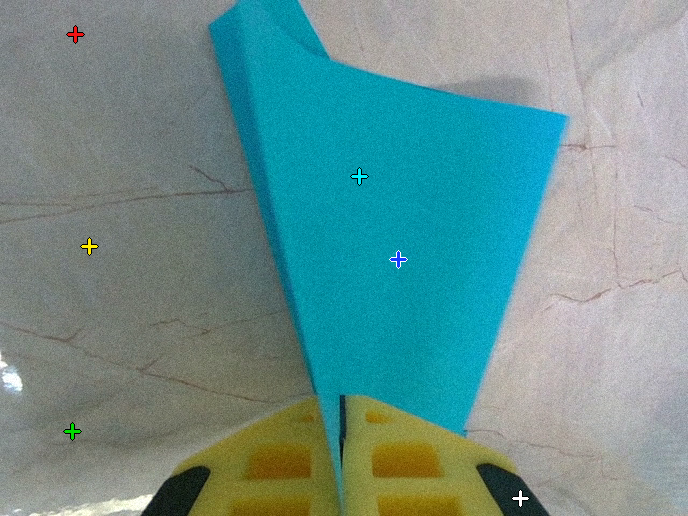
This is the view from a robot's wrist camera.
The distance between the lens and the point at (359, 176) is 9 cm.
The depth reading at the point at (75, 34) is 6 cm.
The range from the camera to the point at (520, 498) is 5 cm.
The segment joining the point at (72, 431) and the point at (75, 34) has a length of 7 cm.
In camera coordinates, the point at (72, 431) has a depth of 8 cm.
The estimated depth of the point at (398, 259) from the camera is 10 cm.
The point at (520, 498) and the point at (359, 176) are 6 cm apart.
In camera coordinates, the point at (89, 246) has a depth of 7 cm.
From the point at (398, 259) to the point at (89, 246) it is 6 cm.
